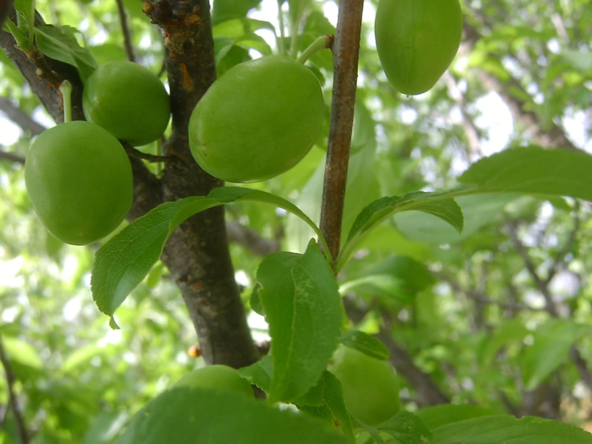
Measure the plum stem at pixel column 66, row 100 to the unripe plum fruit at pixel column 257, row 120, straight line. Answer in meters. Number only. -> 0.054
Measure the tree branch at pixel column 403, row 362 to the spot at column 247, row 233, straight line. Answer in meters. Number only. -> 0.146
Measure the spot at column 242, row 47 to the spot at column 54, row 151, straight line. Answer in meters. Number only. -> 0.078
i need the depth for the plum stem at pixel column 66, row 100
Answer in meters. Number only. -> 0.196
hey which is further back, the tree branch at pixel column 403, row 362 or the unripe plum fruit at pixel column 257, row 120 -> tree branch
Out of the spot at column 578, row 168 and the spot at column 54, row 151, which one is the farther away? -> spot at column 54, row 151
Along the viewing direction, how far away is the spot at column 247, row 233 in meters? Number only. -> 0.411
Tell me the distance from the camera to the spot at column 242, row 47. Answer in meters. Number only. -> 0.236
